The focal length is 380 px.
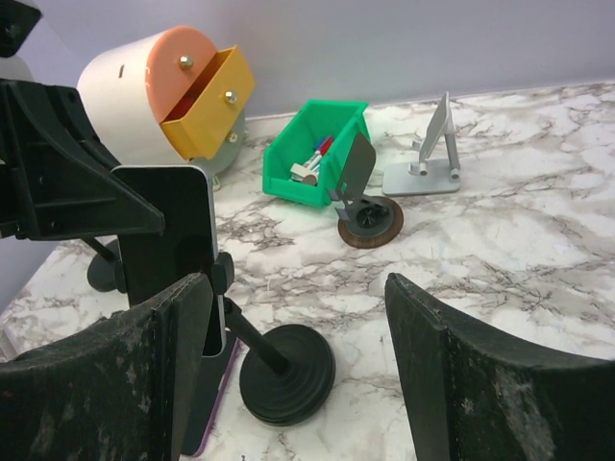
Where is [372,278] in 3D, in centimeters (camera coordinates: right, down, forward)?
(7.9, 5.7, 48.4)

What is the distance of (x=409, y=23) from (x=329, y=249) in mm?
386

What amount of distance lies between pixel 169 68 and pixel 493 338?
24.59 inches

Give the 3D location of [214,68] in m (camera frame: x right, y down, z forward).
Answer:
(-0.172, -0.296, 0.672)

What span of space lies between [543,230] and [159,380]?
473mm

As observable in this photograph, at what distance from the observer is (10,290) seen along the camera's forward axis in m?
0.750

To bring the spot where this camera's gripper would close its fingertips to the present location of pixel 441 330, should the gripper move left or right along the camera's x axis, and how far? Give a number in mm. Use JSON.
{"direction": "right", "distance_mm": 36}

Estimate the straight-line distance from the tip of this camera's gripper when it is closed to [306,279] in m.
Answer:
0.369

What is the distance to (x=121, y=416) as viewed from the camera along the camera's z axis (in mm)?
80

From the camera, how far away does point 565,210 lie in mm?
454

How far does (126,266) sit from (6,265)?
2.233 ft

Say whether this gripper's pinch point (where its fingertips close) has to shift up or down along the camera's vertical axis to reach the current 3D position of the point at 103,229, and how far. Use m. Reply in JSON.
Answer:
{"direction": "up", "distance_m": 0.022}

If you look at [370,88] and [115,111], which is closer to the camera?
[115,111]

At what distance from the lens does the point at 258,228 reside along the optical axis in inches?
24.01

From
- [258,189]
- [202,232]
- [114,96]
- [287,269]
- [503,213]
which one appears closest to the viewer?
[202,232]

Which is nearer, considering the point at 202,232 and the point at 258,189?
the point at 202,232

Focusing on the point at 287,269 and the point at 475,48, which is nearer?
the point at 287,269

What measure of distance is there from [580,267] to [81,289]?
2.460ft

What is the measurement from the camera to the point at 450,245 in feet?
1.563

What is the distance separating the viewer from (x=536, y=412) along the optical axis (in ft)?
0.173

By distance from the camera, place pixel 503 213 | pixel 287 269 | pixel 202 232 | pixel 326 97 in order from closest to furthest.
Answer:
pixel 202 232 → pixel 503 213 → pixel 287 269 → pixel 326 97

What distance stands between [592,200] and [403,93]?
37.3 centimetres

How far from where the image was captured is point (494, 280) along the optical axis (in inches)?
16.86

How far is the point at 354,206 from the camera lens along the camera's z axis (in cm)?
47.5

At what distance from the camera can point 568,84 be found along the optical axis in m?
0.587

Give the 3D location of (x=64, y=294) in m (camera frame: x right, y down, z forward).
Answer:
(-0.440, 0.110, 0.668)

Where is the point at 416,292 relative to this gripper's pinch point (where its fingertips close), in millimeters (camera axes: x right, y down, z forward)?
(39, -1, -33)
